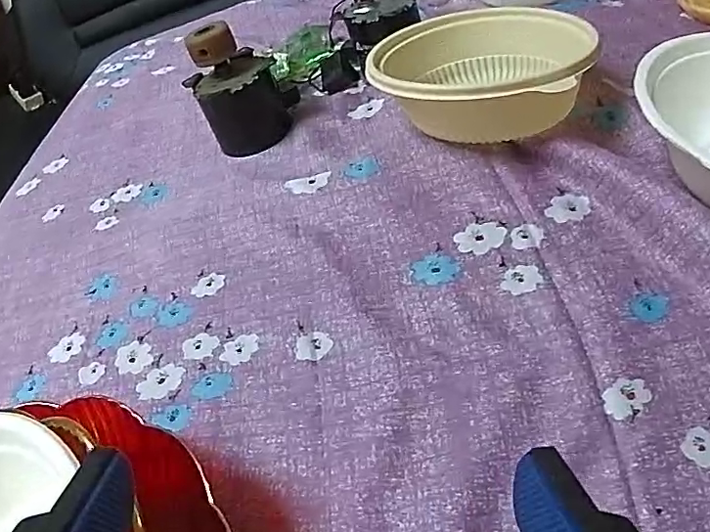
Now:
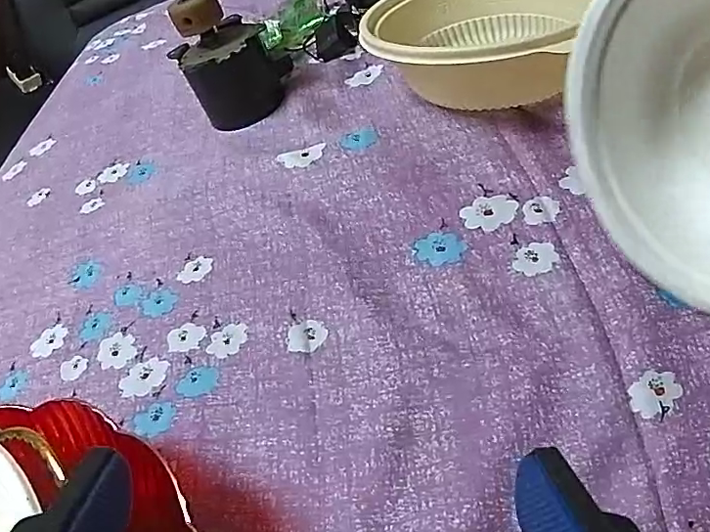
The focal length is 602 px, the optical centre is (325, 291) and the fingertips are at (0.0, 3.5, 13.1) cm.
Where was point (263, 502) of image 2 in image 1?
[273, 492]
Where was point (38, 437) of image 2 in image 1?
[77, 426]
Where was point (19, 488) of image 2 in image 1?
[66, 466]
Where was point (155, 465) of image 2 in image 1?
[178, 454]
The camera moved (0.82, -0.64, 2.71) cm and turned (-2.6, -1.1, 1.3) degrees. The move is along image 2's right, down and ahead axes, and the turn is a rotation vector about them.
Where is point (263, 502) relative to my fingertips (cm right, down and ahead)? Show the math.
Same point in image 1: (273, 492)
Lens distortion: small
Corrected for the turn = (273, 492) rotated by (2.6, 1.1, -1.3) degrees = (289, 463)
Shift in y = 463 - 502 = -39 px
Pixels from centre = 463 - 291 = 172 px
Depth = (focal length * move down - pixels from centre * move ahead) / shift = (602 * (-0.64) - 172 * 2.71) / (-39) = (-385.28 - 466.12) / (-39) = -851.4 / (-39) = 21.8 cm
Right of the camera ≈ -2.3 cm
Down from the camera ≈ 8.0 cm
Offset = (right, down, depth) - fingertips = (-2.3, 8.0, 21.8) - (0.0, 3.5, 13.1) = (-2.3, 4.5, 8.7) cm
Between the fingers? no
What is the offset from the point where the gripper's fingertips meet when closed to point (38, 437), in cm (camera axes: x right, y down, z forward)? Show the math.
Same point in image 1: (77, 426)
Lens distortion: too large to triangulate
Depth by eye ≈ 17.2 cm
Right of the camera ≈ -9.1 cm
Down from the camera ≈ 4.6 cm
Offset = (right, down, depth) - fingertips = (-9.1, 4.6, 17.2) - (0.0, 3.5, 13.1) = (-9.1, 1.1, 4.1) cm
Between the fingers? no
